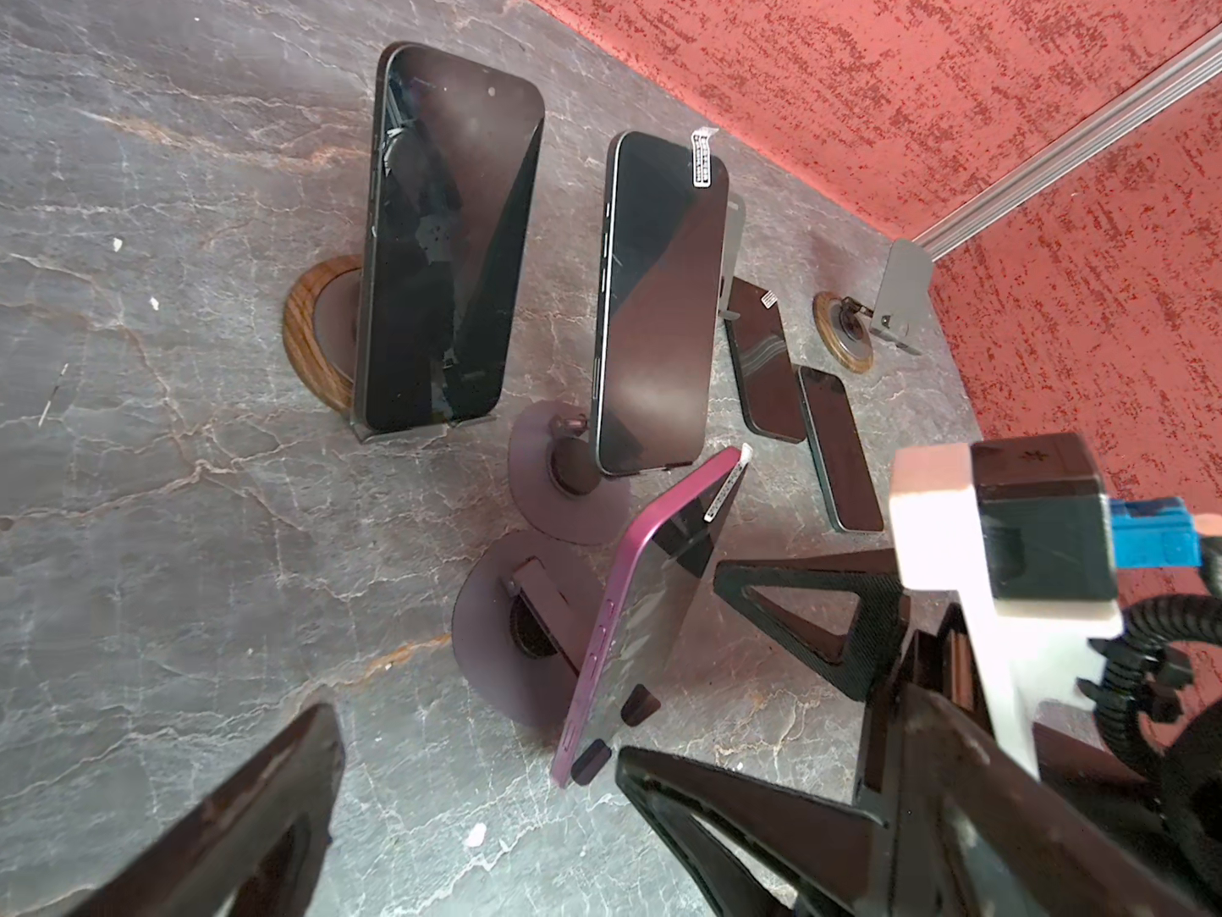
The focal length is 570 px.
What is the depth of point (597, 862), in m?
0.263
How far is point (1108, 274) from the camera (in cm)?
73.2
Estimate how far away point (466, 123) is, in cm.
22.7
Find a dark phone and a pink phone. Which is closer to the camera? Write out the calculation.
Dark phone: at (459, 118), depth ≈ 22.4 cm
Pink phone: at (668, 544), depth ≈ 18.7 cm
Depths: 18.7 < 22.4
Answer: pink phone
